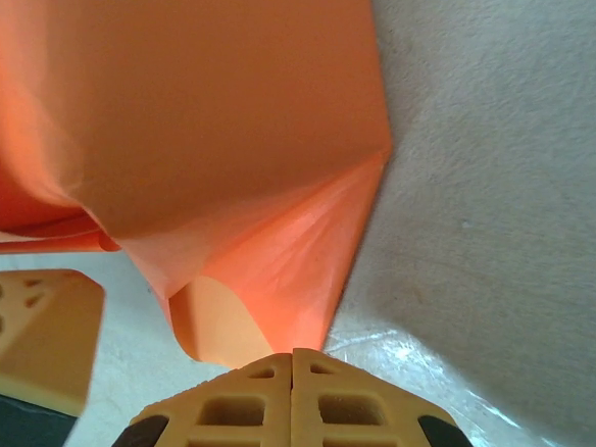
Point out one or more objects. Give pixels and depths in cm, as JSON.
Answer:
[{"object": "paper", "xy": [305, 259], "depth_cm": 11.0}]

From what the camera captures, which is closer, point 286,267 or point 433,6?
point 433,6

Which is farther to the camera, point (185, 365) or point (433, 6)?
point (185, 365)

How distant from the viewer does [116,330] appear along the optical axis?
0.21 meters

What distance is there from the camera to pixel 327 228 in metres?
0.10

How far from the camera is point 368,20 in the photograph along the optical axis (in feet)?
0.28

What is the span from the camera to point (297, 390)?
0.07 m

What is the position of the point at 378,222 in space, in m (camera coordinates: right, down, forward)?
(0.019, 0.000, 0.098)

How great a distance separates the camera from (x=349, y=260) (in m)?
0.10

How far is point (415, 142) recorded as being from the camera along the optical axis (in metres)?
0.09

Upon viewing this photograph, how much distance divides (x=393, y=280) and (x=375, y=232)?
13 mm

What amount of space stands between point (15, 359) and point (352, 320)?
0.299ft

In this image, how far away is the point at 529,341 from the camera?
0.266 ft

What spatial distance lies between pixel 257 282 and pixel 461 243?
2.41 inches

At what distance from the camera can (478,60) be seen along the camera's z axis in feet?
0.25

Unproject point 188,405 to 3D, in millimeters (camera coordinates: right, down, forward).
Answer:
(-18, 31, 67)

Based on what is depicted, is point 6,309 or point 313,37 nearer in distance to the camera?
point 313,37
